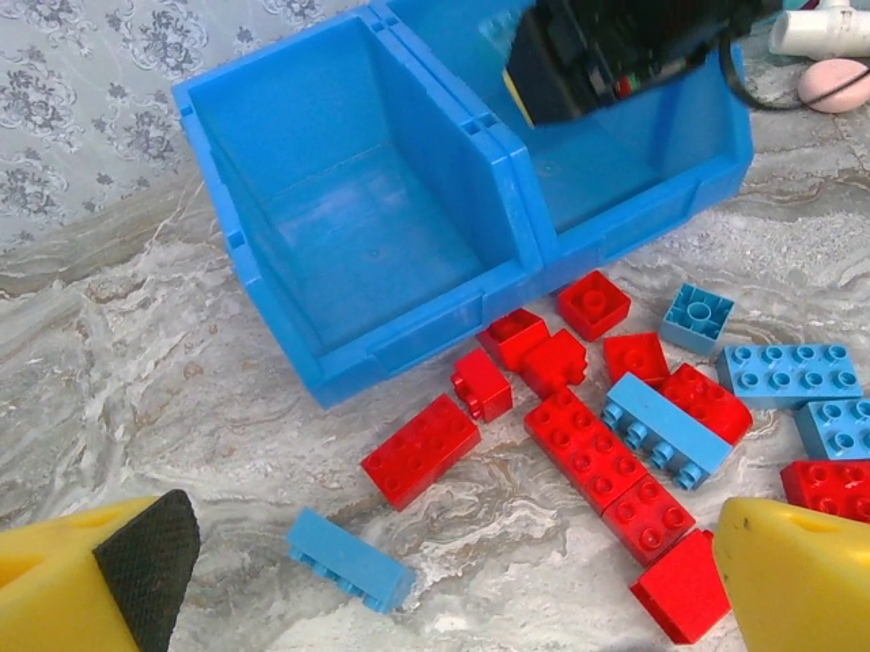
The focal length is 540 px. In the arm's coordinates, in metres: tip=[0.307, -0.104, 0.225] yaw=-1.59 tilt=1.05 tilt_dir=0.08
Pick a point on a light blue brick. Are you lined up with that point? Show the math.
Light blue brick: at (367, 573)
Spot straight below the gripper: (519, 628)
Error right in the picture: about -0.069 m
Error up in the picture: about 0.022 m
Picture right, in the arm's axes = (cos(yaw), sin(yaw)) = (cos(-1.59), sin(-1.59)) = (-0.019, -1.000)
Picture up, in the arm's axes = (-sin(yaw), cos(yaw)) = (1.000, -0.019)
Move = error right * picture right + error up * picture up = -0.069 * (-0.019, -1.000) + 0.022 * (1.000, -0.019) = (0.023, 0.069) m
New position = tip + move = (0.307, -0.104) + (0.023, 0.069) = (0.330, -0.035) m
Length of the move = sqrt(0.023^2 + 0.069^2) = 0.073 m
Lined up (within 0.02 m)? 0.073 >= 0.02, so no
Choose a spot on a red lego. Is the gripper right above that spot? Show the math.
Red lego: at (439, 435)
Spot straight below the gripper: (519, 628)
Error right in the picture: about -0.036 m
Error up in the picture: about 0.095 m
Picture right, in the arm's axes = (cos(yaw), sin(yaw)) = (cos(-1.59), sin(-1.59)) = (-0.019, -1.000)
Picture up, in the arm's axes = (-sin(yaw), cos(yaw)) = (1.000, -0.019)
Move = error right * picture right + error up * picture up = -0.036 * (-0.019, -1.000) + 0.095 * (1.000, -0.019) = (0.096, 0.034) m
New position = tip + move = (0.307, -0.104) + (0.096, 0.034) = (0.403, -0.070) m
Length of the move = sqrt(0.096^2 + 0.034^2) = 0.102 m
Lined up (within 0.02 m)? 0.102 >= 0.02, so no
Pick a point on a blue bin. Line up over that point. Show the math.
Blue bin: at (394, 207)
Spot straight below the gripper: (519, 628)
Error right in the picture: about -0.076 m
Error up in the picture: about 0.294 m
Picture right, in the arm's axes = (cos(yaw), sin(yaw)) = (cos(-1.59), sin(-1.59)) = (-0.019, -1.000)
Picture up, in the arm's axes = (-sin(yaw), cos(yaw)) = (1.000, -0.019)
Move = error right * picture right + error up * picture up = -0.076 * (-0.019, -1.000) + 0.294 * (1.000, -0.019) = (0.295, 0.070) m
New position = tip + move = (0.307, -0.104) + (0.295, 0.070) = (0.602, -0.034) m
Length of the move = sqrt(0.295^2 + 0.070^2) = 0.303 m
Already lined up (within 0.02 m)? 0.303 >= 0.02, so no
